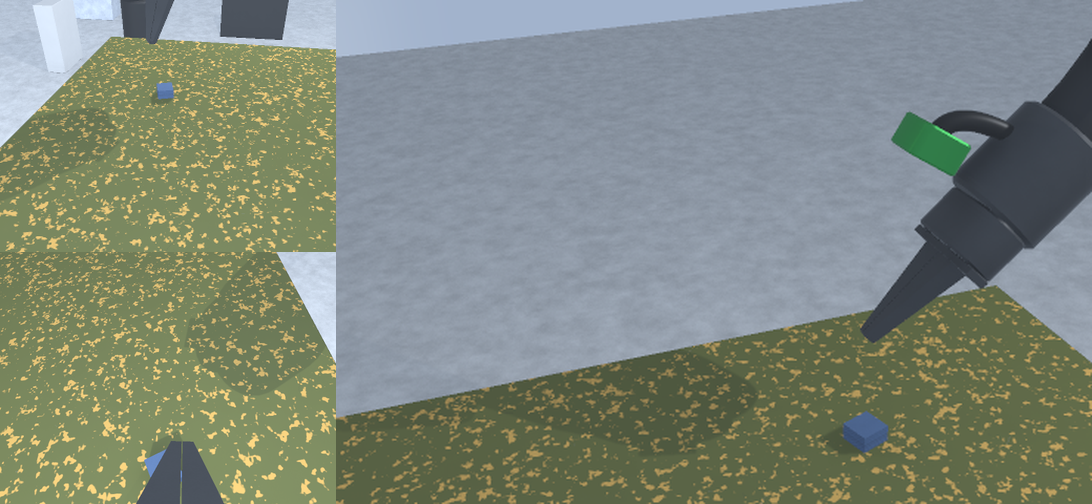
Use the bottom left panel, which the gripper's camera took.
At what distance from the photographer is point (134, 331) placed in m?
0.276

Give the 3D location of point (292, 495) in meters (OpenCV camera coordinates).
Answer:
(0.088, 0.083, 0.169)

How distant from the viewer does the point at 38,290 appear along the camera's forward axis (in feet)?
1.116

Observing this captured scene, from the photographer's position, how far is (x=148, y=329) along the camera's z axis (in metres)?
0.275

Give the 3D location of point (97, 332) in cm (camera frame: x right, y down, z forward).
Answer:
(-7.9, -5.1, 28.3)

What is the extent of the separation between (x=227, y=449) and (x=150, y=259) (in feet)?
0.910

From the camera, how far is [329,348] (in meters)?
1.031

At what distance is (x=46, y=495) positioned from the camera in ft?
0.641

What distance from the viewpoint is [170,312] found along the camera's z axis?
28.4 centimetres

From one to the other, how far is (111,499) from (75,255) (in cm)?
34.4

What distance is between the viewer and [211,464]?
189 millimetres

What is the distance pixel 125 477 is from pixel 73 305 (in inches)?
8.69

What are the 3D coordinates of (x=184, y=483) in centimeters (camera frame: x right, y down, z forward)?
(0.6, 3.8, 8.9)

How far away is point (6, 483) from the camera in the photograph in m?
0.205

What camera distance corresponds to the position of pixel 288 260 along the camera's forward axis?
1.379m
